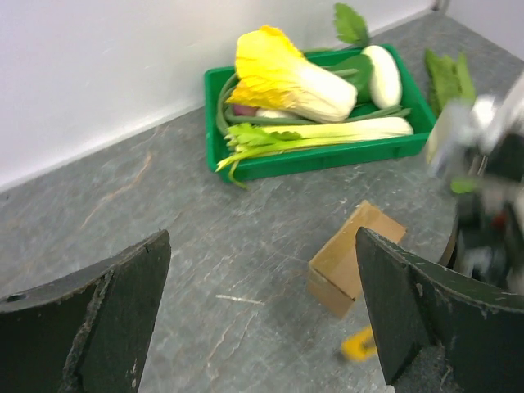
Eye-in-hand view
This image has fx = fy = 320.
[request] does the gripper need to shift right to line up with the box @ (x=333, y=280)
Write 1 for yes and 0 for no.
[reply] 1
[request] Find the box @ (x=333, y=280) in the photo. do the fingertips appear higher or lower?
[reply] higher
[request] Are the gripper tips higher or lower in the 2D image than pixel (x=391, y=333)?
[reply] higher
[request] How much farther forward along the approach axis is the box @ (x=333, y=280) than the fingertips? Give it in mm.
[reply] 74 millimetres
